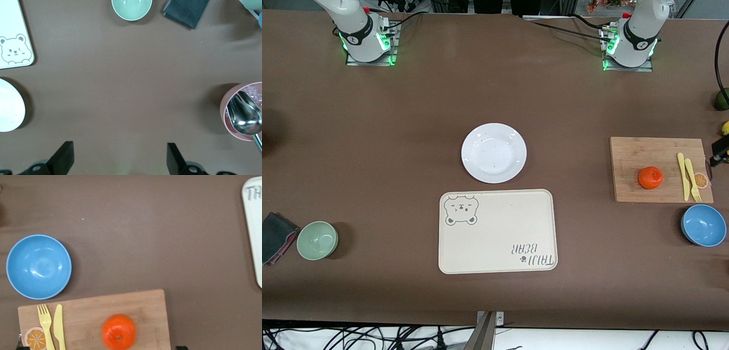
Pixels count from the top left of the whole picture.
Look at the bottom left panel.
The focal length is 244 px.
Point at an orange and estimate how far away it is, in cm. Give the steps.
Position in the image: (119, 332)
Opposite edges: (102, 333), (135, 333)
Size in pixels = 135 - 102 = 33 px
Actual size ~ 6.9 cm
Depth = focal length * actual size / size in pixels = 244 * 6.9 / 33 = 51.0 cm
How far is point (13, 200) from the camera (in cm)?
55.6
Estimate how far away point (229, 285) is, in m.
0.56
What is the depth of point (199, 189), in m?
0.56
